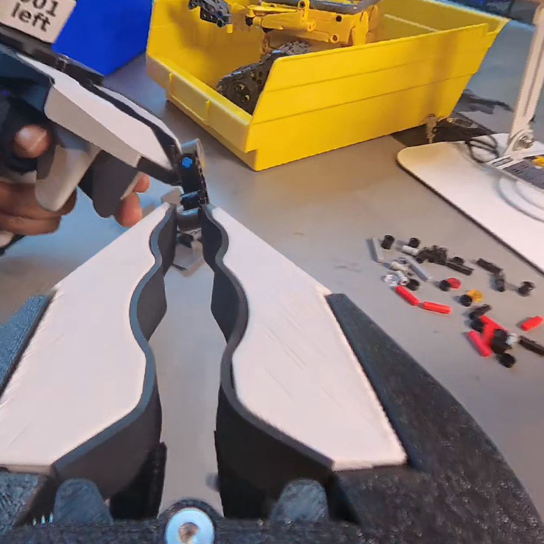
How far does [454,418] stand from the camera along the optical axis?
77 mm

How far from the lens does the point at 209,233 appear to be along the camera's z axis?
126 mm

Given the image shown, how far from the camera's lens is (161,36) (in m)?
0.447

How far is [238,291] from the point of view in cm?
9.8

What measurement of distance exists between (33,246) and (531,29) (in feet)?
15.010

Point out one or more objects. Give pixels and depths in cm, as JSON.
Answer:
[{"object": "booklet stand", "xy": [536, 70], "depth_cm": 39.6}]

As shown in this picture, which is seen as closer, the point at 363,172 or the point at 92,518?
the point at 92,518

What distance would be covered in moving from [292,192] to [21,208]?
22.0 centimetres

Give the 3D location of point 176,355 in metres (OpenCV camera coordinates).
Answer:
(-0.055, 0.046, 0.240)

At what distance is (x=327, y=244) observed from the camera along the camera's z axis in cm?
33.3

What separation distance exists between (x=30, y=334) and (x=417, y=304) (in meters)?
0.259

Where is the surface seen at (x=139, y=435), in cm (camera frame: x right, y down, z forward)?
(-2.2, 2.6, 6.9)

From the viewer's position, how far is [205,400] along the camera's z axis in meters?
0.224

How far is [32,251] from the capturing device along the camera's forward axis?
27.9cm

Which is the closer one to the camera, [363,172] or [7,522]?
[7,522]

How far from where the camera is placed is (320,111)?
385 millimetres
